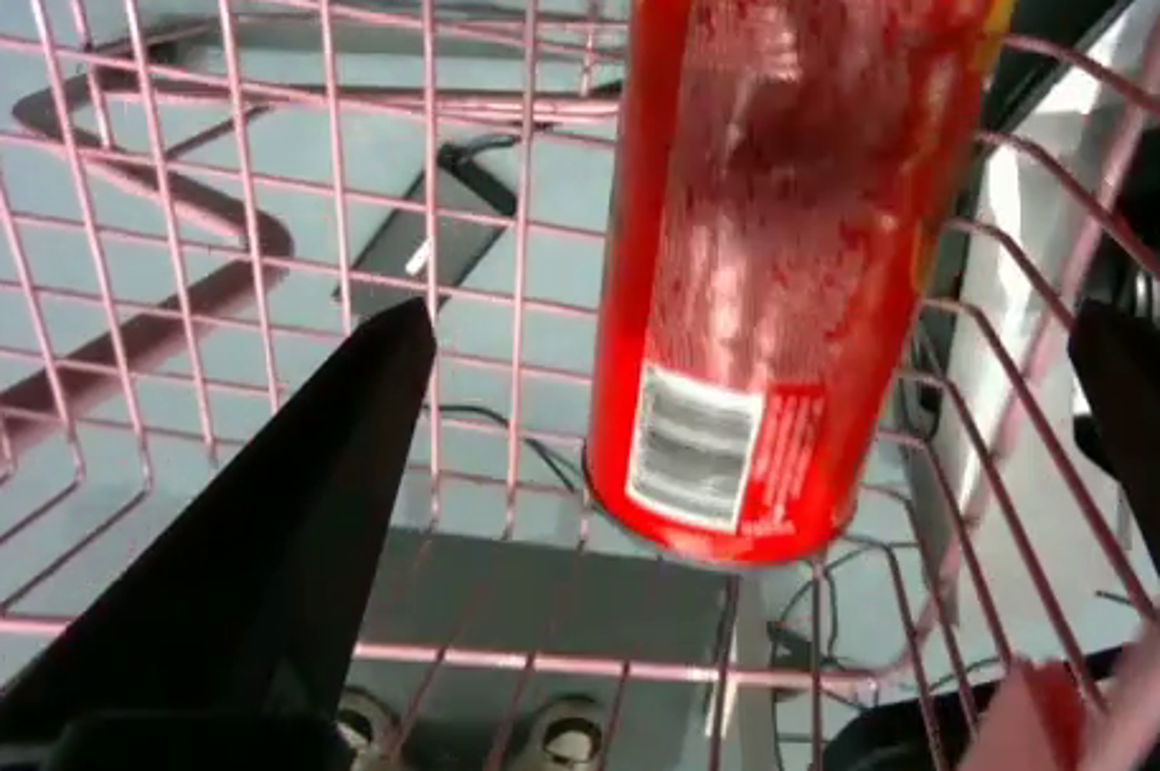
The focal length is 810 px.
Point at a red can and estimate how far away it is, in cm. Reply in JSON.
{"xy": [770, 221], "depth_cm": 13.1}
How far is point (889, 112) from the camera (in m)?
0.12
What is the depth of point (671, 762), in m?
1.25
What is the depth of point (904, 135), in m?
0.12
